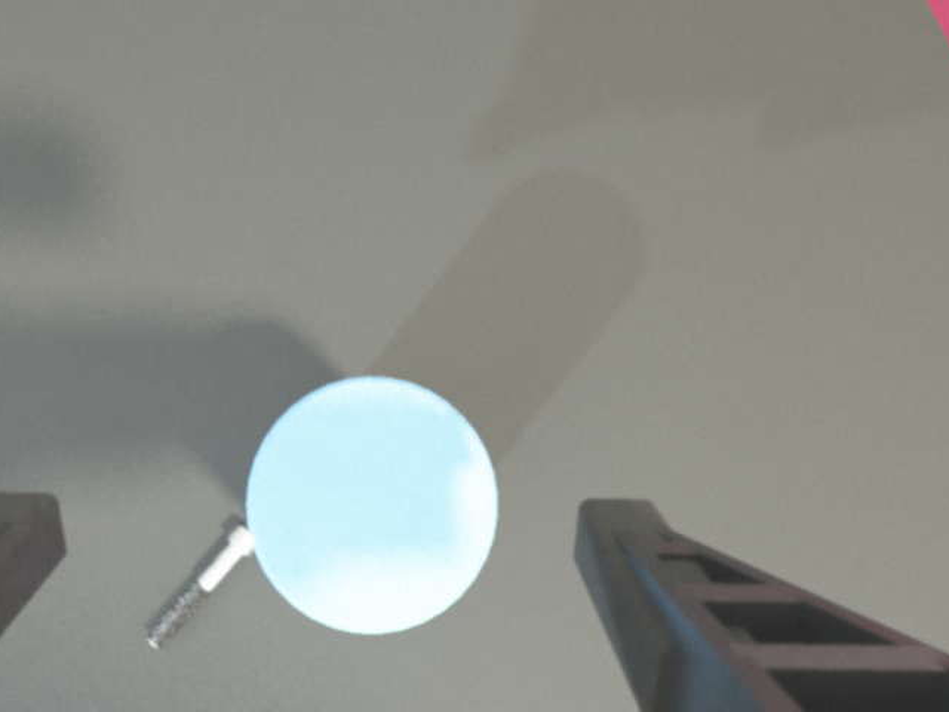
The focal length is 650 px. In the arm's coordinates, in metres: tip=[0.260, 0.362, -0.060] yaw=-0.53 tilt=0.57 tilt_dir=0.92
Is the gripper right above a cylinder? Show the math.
Cylinder: at (371, 505)
Spot straight below the gripper: (323, 527)
Gap right in the image ≈ 0.009 m
Gap up in the image ≈ 0.004 m
Image right, in the arm's axes = (cos(yaw), sin(yaw)) = (cos(-0.53), sin(-0.53)) = (0.863, -0.506)
Image up, in the arm's axes = (-sin(yaw), cos(yaw)) = (0.506, 0.863)
Move = gap right × image right + gap up × image up = 0.009 × (0.863, -0.506) + 0.004 × (0.506, 0.863) = (0.010, -0.001) m
Goal = tip + move = (0.260, 0.362) + (0.010, -0.001) = (0.270, 0.361) m
Distance to move = √(0.010² + (-0.001)²) = 0.010 m
Lined up (within 0.02 m)? 0.010 < 0.02, so yes
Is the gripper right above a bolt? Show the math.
Bolt: at (203, 585)
Spot straight below the gripper: (323, 527)
Gap right in the image ≈ -0.034 m
Gap up in the image ≈ -0.017 m
Image right, in the arm's axes = (cos(yaw), sin(yaw)) = (cos(-0.53), sin(-0.53)) = (0.863, -0.506)
Image up, in the arm's axes = (-sin(yaw), cos(yaw)) = (0.506, 0.863)
Move = gap right × image right + gap up × image up = -0.034 × (0.863, -0.506) + (-0.017) × (0.506, 0.863) = (-0.038, 0.003) m
Goal = tip + move = (0.260, 0.362) + (-0.038, 0.003) = (0.222, 0.365) m
Distance to move = √((-0.038)² + 0.003²) = 0.038 m
Lined up (within 0.02 m)? 0.038 ≥ 0.02, so no
